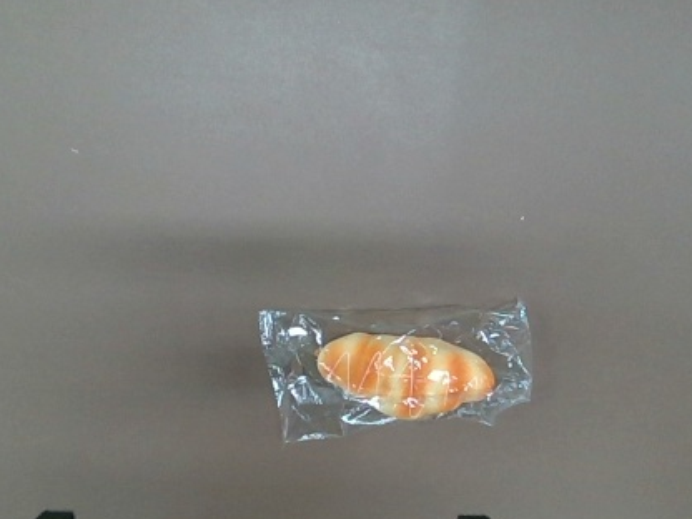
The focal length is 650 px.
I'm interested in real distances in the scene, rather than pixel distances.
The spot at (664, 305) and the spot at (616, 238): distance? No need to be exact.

3 inches

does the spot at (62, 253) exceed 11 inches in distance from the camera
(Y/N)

Y

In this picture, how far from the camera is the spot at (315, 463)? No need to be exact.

It's roughly 20 inches from the lens.

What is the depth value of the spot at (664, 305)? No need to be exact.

Somewhere near 20 inches.

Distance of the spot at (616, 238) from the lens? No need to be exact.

Approximately 20 inches.

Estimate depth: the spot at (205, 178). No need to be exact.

The spot at (205, 178) sits about 19 inches away.

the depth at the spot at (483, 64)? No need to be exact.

Maybe 18 inches.

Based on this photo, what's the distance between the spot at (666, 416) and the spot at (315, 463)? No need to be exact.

11 inches

